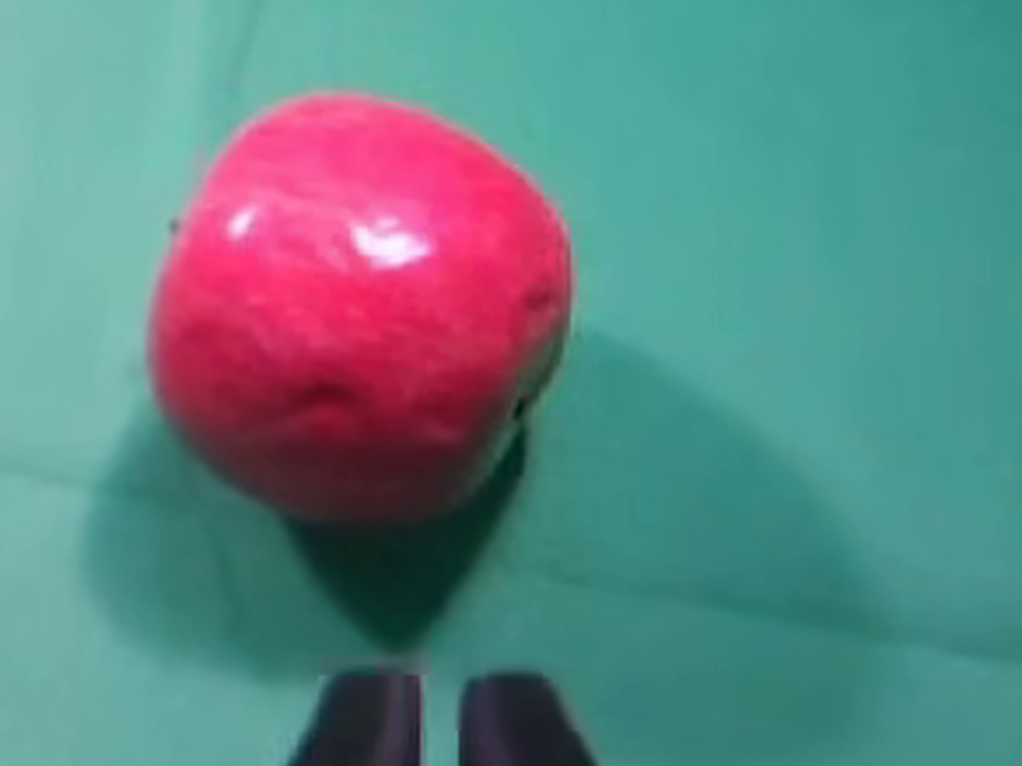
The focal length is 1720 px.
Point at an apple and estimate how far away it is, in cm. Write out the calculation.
Location: (365, 285)
Endpoints: (252, 495), (461, 131)
Apparent span = sqrt((461 - 252)**2 + (495 - 131)**2) = 420 px
Actual span ~ 7.7 cm
Depth = focal length * actual span / apparent span = 1720 * 7.7 / 420 = 31.5 cm
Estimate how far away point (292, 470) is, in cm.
30.9
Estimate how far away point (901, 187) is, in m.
0.397
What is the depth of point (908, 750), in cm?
33.3
